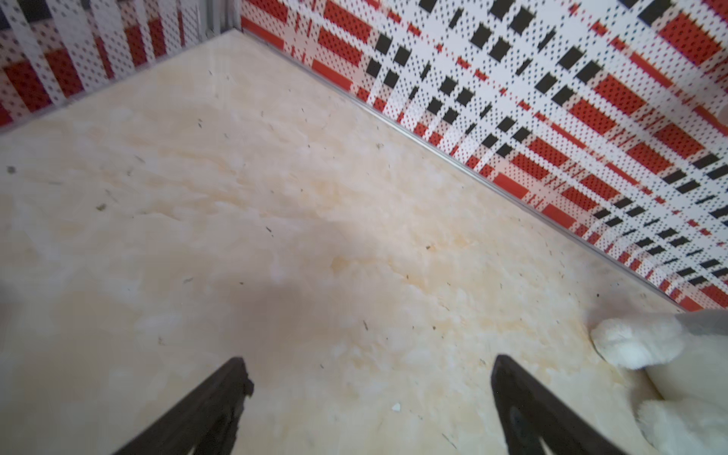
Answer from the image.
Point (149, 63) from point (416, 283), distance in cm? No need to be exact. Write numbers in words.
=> thirty-nine centimetres
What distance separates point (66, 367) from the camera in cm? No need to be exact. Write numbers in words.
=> thirteen centimetres
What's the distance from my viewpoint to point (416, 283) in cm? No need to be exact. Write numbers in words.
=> twenty-five centimetres
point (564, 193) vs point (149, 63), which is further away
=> point (564, 193)
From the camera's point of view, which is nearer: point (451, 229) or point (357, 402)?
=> point (357, 402)
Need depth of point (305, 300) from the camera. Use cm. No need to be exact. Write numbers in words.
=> twenty centimetres
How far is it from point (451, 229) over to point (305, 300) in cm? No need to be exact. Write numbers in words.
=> twenty centimetres
